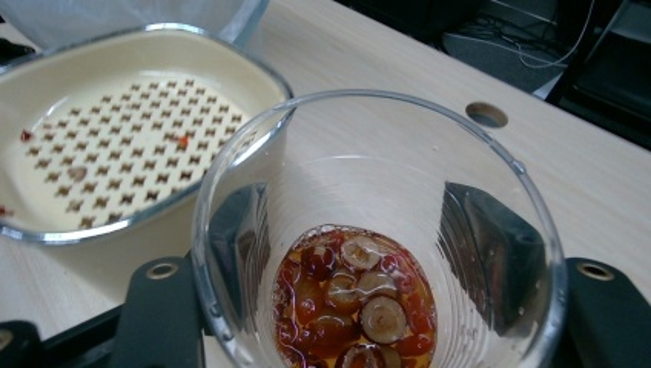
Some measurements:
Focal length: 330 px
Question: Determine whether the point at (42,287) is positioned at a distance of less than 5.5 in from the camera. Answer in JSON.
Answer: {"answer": false}

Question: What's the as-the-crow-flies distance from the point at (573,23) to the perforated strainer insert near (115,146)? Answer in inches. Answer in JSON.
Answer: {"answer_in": 88.2}

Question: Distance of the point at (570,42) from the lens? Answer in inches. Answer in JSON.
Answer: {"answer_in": 69.6}

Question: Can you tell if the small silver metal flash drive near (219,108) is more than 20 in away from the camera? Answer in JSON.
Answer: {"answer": null}

